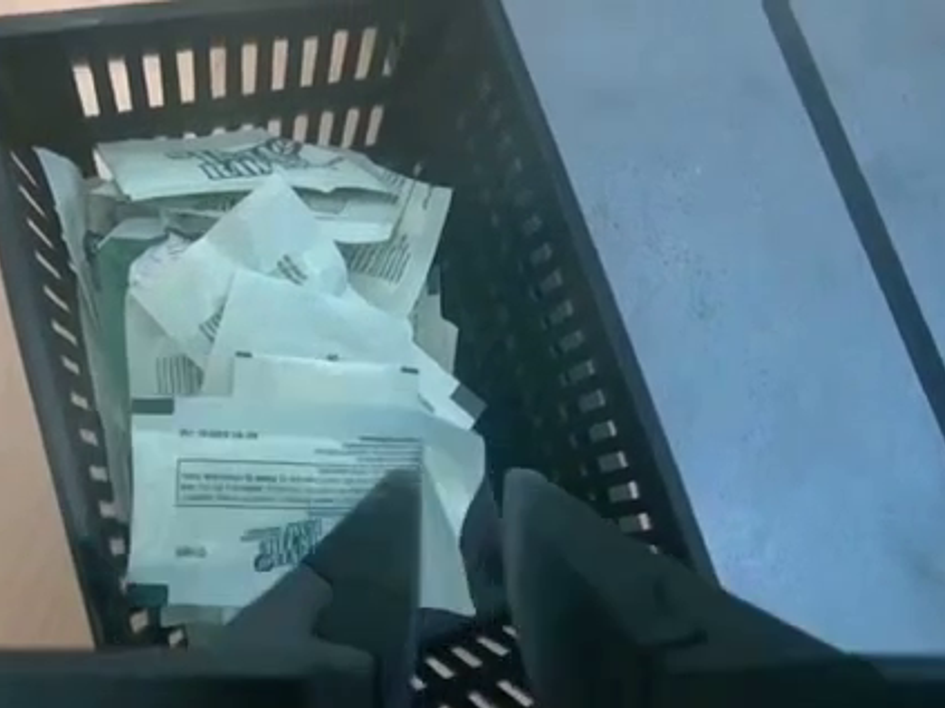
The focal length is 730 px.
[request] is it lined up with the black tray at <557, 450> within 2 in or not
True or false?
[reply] true
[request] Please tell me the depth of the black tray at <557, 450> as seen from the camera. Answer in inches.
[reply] approximately 6.6 in
